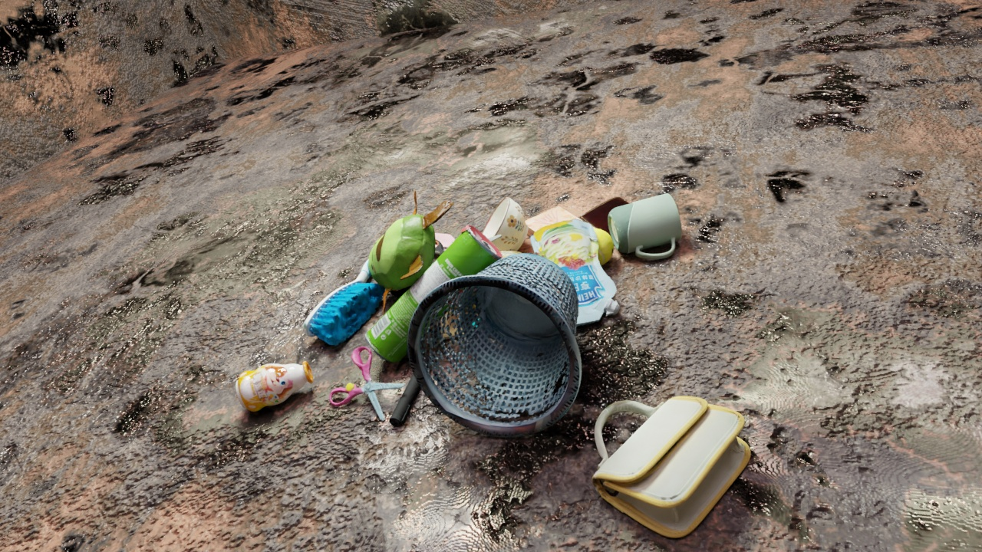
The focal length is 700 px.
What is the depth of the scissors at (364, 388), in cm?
102.9
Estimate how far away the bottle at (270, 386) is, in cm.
106.7
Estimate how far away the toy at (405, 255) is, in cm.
115.9
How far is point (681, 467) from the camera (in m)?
0.78
